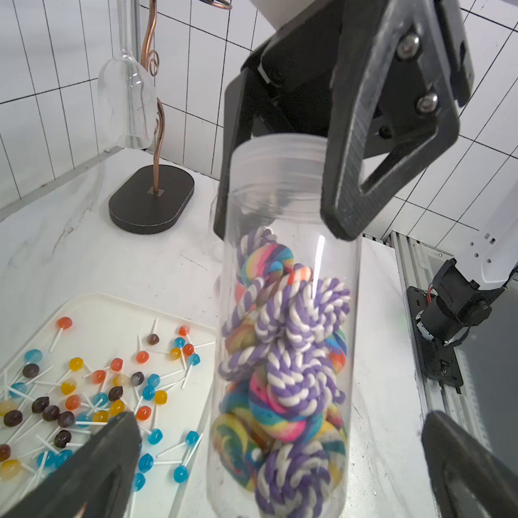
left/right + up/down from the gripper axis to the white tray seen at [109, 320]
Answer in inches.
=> It's 8.6 inches left and 6.0 inches down.
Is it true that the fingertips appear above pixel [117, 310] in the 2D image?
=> No.
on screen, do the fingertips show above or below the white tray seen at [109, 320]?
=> The fingertips appear below the white tray seen at [109, 320] in the picture.
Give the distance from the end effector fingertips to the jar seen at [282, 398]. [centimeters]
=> Close to 1.4 centimeters.
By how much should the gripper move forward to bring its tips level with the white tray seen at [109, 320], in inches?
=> Looks like 9.7 inches.
